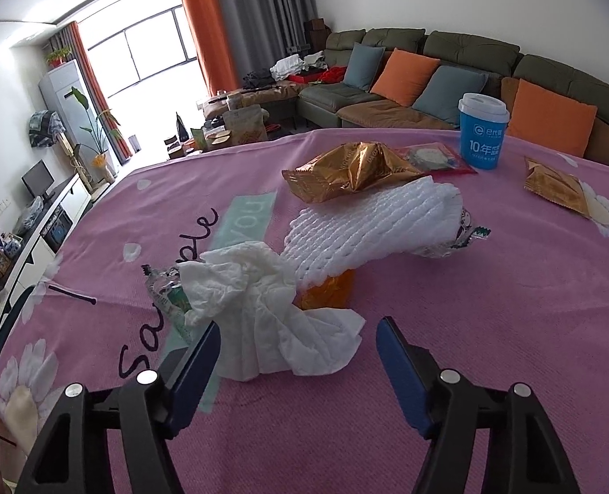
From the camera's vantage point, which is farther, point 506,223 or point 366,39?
point 366,39

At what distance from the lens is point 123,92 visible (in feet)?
10.349

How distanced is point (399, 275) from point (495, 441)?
125mm

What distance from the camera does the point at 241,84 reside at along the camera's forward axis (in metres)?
3.068

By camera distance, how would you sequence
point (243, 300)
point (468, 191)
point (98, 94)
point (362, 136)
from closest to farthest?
point (243, 300)
point (468, 191)
point (362, 136)
point (98, 94)

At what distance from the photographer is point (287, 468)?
9.6cm

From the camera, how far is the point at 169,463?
0.133 ft

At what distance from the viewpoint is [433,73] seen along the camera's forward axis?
124.8 centimetres

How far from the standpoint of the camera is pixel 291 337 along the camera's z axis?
5.05 inches

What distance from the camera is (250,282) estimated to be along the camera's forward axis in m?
0.142

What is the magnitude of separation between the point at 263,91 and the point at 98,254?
7.734 feet

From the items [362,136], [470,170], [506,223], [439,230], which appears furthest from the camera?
[362,136]

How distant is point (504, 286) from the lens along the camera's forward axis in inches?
5.66

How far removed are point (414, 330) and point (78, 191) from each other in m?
3.142

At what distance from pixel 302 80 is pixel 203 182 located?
2.445m

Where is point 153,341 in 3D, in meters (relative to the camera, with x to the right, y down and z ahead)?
(-0.103, 0.064, 0.157)

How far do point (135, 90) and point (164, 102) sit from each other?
0.632m

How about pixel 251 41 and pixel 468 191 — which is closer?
pixel 468 191

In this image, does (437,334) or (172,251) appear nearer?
(437,334)

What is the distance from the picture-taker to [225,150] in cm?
37.2

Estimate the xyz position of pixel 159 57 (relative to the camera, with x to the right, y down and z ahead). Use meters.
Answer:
(-2.324, -3.122, 3.148)

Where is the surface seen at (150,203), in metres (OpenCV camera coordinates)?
(-0.192, -0.055, 0.298)

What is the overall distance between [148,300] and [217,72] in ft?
12.242
